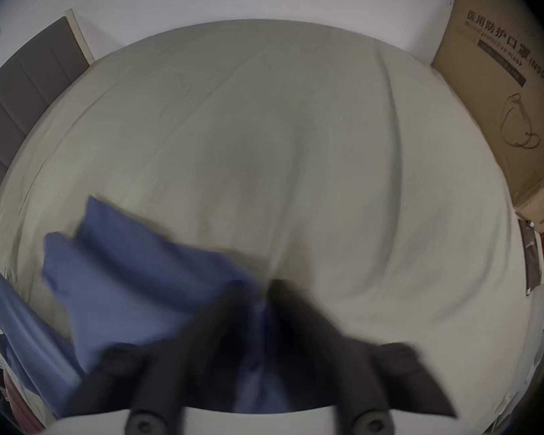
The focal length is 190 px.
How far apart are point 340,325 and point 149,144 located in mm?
223

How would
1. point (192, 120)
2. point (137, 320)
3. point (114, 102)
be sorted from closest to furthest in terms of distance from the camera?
1. point (137, 320)
2. point (192, 120)
3. point (114, 102)

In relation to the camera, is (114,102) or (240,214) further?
(114,102)

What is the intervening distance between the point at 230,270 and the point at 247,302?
0.026m

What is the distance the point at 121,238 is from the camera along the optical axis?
11.6 cm

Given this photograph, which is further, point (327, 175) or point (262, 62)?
point (262, 62)

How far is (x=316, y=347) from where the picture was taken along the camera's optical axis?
0.055m

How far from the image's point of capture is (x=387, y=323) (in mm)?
103

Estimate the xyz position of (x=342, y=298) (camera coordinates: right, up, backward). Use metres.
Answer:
(0.046, -0.052, -0.110)

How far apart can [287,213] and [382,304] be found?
94 millimetres

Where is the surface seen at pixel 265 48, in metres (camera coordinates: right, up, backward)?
(-0.005, 0.290, -0.238)

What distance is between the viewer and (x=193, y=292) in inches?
4.22

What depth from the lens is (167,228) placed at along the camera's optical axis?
0.122 meters

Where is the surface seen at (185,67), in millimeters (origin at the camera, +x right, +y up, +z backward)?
(-134, 237, -213)

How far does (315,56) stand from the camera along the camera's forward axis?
0.230 metres

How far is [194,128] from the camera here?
15.7cm

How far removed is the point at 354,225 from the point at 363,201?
23mm

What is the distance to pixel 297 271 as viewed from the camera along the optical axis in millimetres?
116

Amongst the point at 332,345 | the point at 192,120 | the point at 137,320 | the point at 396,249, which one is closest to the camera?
the point at 332,345

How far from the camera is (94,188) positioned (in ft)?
0.431

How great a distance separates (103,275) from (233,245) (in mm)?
107

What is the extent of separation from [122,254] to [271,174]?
13.2 centimetres

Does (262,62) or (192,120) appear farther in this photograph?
(262,62)
